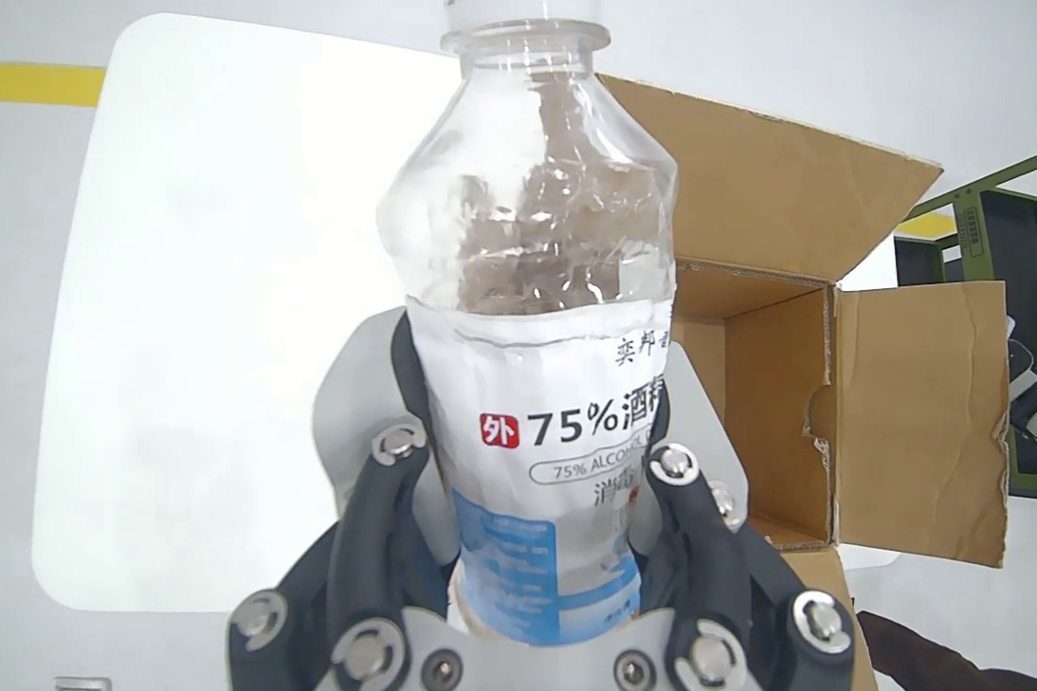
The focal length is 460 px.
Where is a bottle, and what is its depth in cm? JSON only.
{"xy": [536, 245], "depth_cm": 7.9}
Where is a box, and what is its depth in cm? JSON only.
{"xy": [767, 406], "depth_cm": 47.1}
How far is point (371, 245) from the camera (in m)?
0.470
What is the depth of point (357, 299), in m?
0.461
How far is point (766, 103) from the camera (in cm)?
141.1
